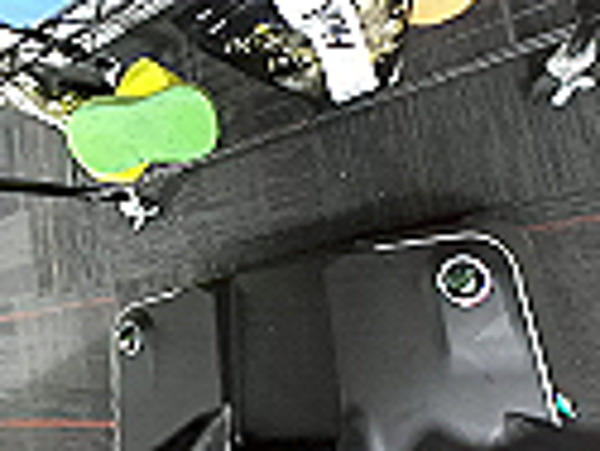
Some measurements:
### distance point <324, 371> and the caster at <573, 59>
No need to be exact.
56cm

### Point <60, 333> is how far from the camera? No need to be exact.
123cm

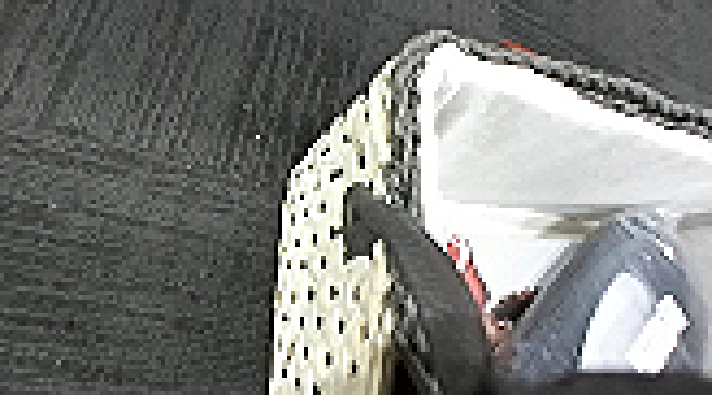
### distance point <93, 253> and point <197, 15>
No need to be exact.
20cm

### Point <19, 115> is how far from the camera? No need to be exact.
24cm

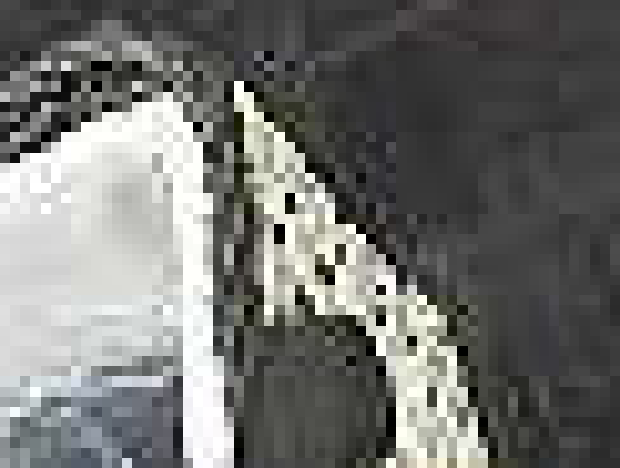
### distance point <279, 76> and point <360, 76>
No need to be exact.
9cm

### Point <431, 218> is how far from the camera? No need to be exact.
88cm

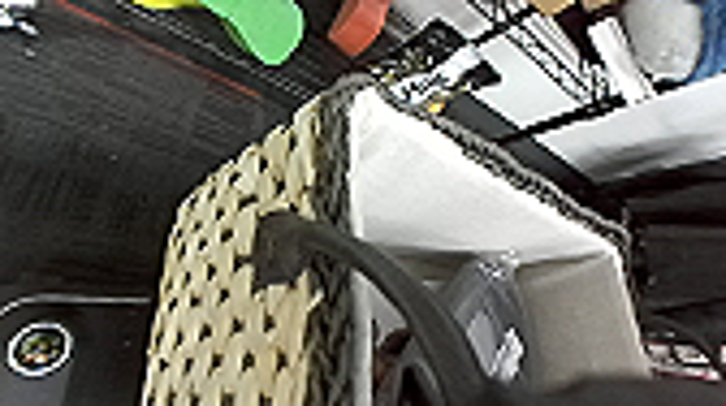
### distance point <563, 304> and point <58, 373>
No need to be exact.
56cm

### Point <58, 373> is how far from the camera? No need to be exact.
42cm

